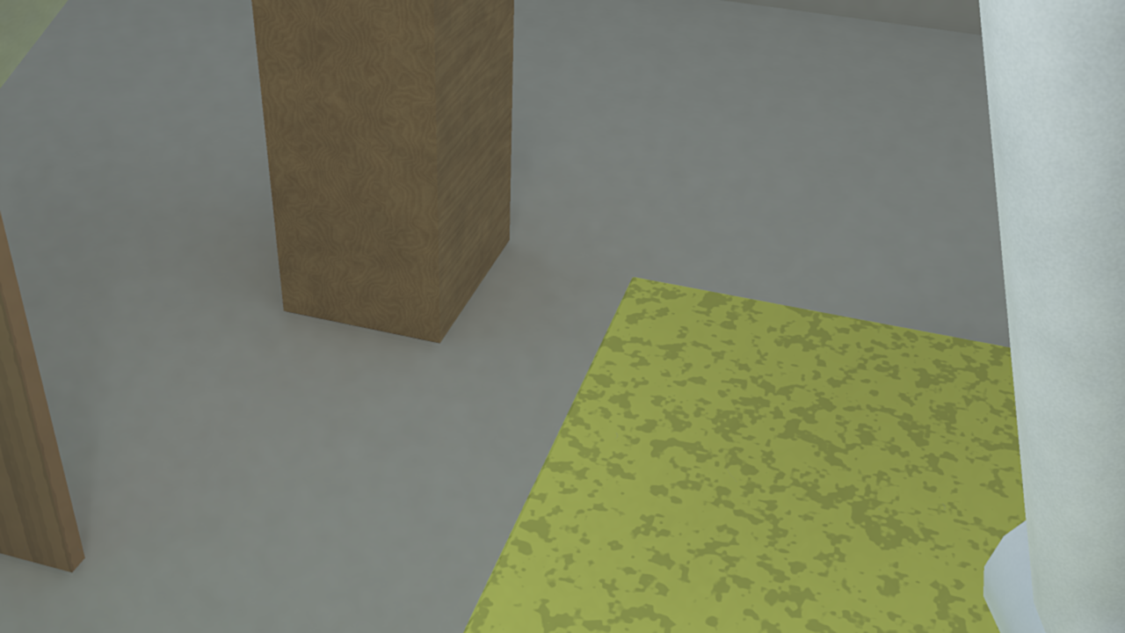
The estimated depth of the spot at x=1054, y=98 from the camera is 22.7 cm.
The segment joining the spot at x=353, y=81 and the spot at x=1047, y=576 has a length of 183.1 cm.
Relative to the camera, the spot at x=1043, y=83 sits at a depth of 22.6 cm.
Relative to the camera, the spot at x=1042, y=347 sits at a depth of 26.5 cm.
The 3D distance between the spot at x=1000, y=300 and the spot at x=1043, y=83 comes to 238.9 cm.
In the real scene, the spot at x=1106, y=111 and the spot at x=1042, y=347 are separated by 6.1 cm, point to point.
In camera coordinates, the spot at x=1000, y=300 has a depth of 247.7 cm.
